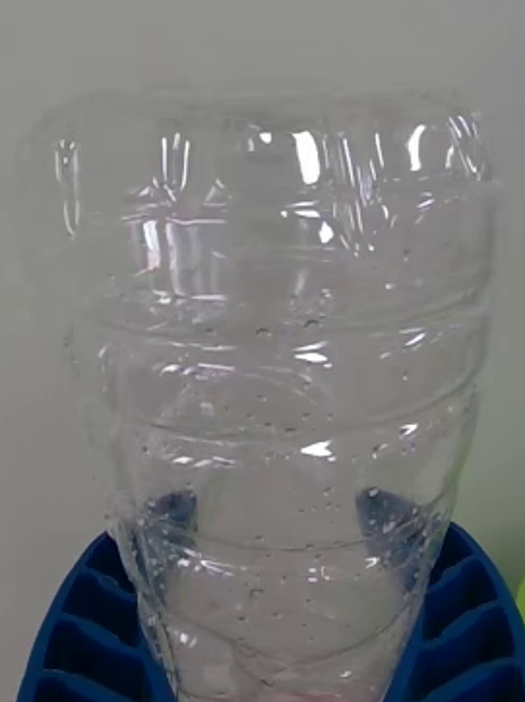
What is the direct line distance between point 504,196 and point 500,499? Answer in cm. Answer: 17.4 cm.
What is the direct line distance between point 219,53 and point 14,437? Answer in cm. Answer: 16.0 cm.
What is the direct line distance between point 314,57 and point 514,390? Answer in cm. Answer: 20.6 cm.
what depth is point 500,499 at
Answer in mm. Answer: 420 mm.
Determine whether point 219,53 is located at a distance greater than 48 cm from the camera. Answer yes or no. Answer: No.
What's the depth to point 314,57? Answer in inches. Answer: 10.7 in.
